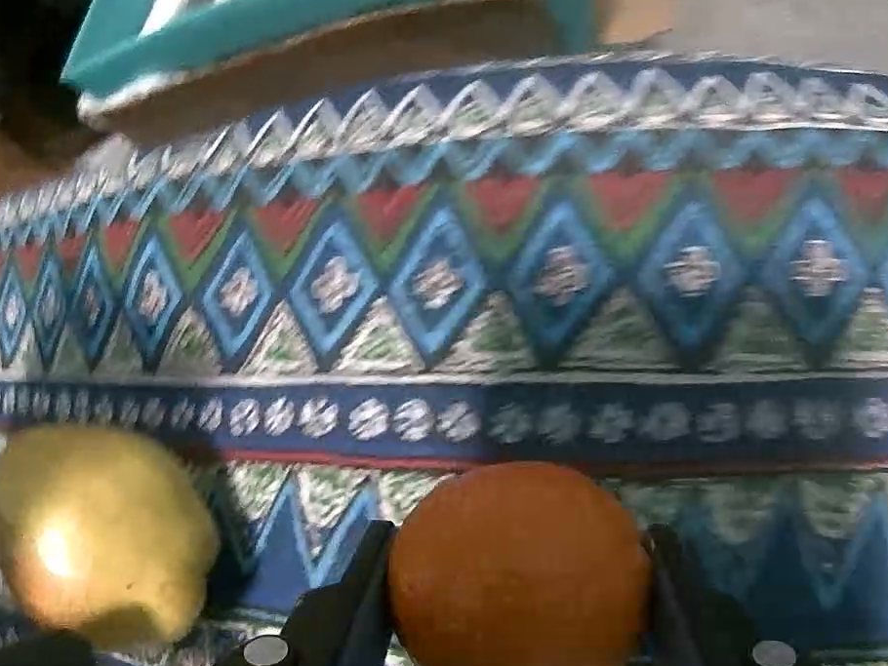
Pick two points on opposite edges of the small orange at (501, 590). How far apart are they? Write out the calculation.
Real size ≈ 4.4 cm
Edge pixels: (389, 590), (648, 590)
Apparent size = 648 - 389 = 259 px
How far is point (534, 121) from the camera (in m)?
0.166
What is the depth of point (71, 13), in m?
0.388
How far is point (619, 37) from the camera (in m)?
0.371
